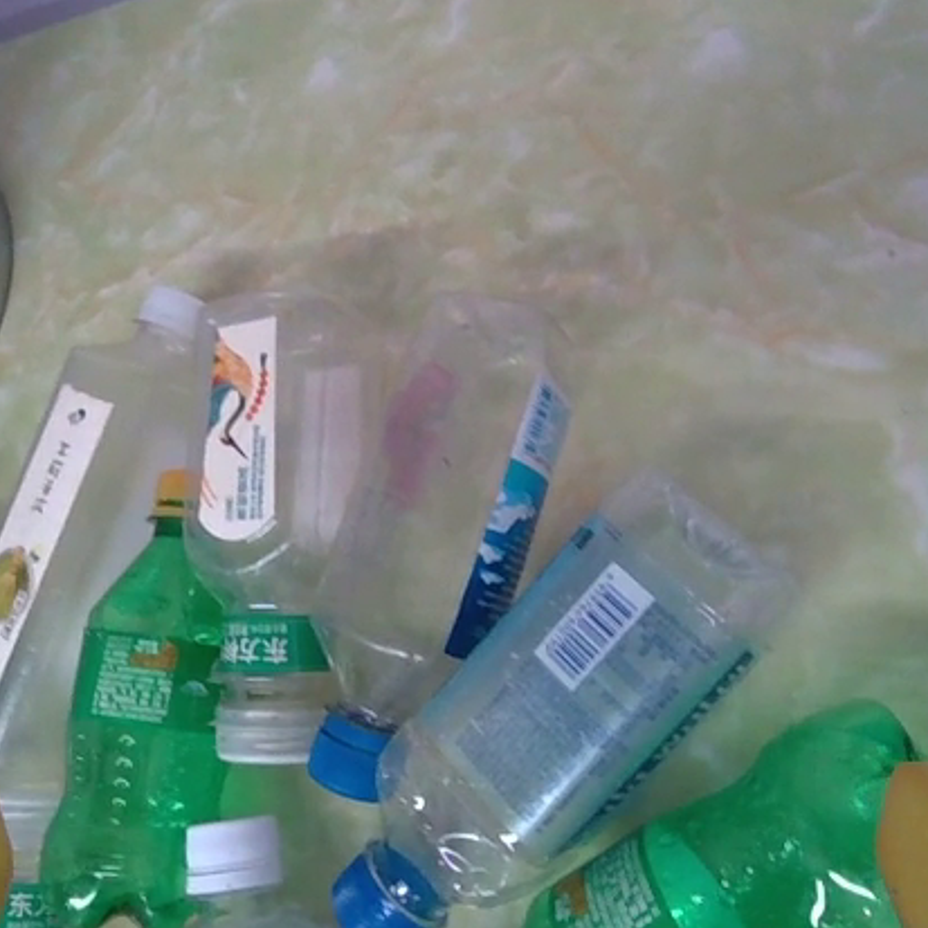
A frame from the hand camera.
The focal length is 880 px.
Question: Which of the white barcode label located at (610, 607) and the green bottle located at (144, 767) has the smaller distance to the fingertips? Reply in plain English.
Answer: Measured against the white barcode label located at (610, 607) and the green bottle located at (144, 767), the gripper tips sit closer to the white barcode label.

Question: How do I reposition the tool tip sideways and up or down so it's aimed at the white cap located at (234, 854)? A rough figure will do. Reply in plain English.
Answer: The end effector points straight at the white cap located at (234, 854) after shifting 62 millimetres left and 155 millimetres down.

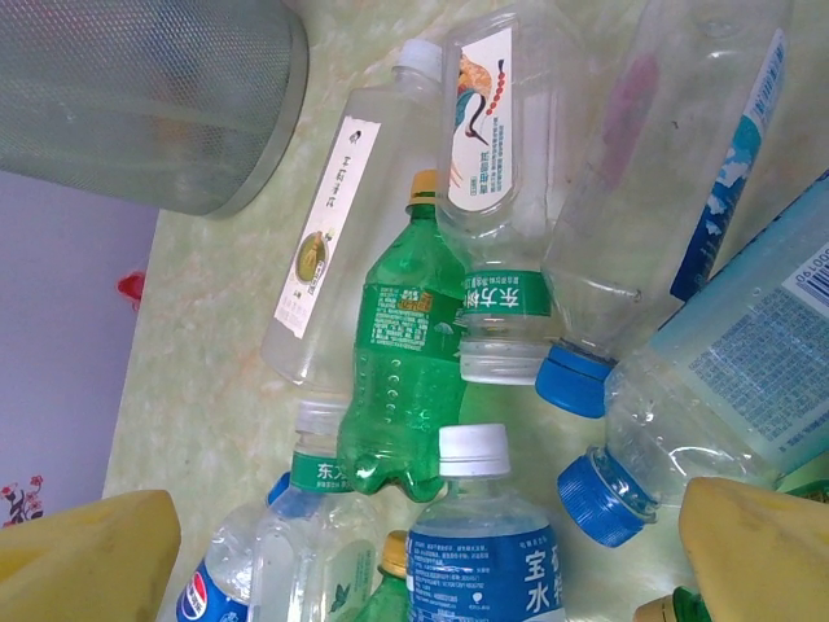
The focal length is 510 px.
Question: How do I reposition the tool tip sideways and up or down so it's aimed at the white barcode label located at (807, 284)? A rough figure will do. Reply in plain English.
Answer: The end effector points straight at the white barcode label located at (807, 284) after shifting 104 millimetres right and 22 millimetres up.

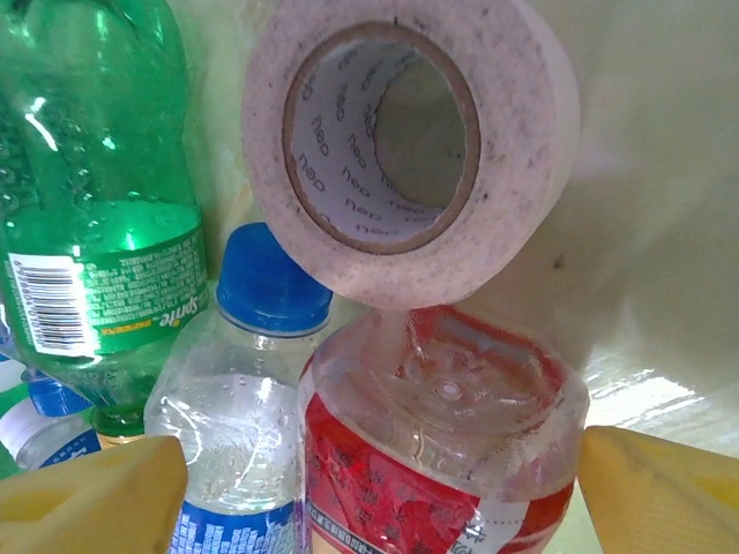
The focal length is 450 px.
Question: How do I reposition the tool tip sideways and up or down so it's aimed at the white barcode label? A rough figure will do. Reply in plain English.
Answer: The end effector points straight at the white barcode label after shifting 89 millimetres left and 21 millimetres up.

